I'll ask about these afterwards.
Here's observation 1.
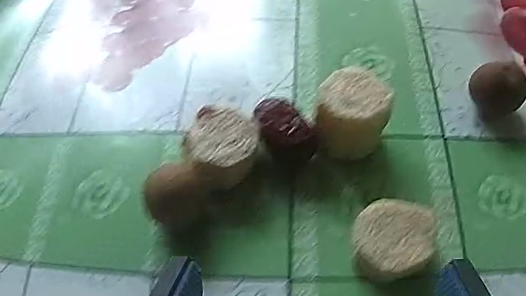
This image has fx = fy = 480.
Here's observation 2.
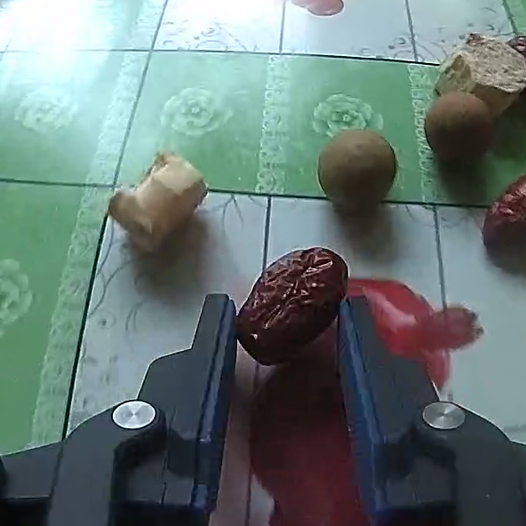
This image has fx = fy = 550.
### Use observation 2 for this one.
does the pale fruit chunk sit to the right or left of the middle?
Left.

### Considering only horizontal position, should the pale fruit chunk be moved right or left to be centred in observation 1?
Left.

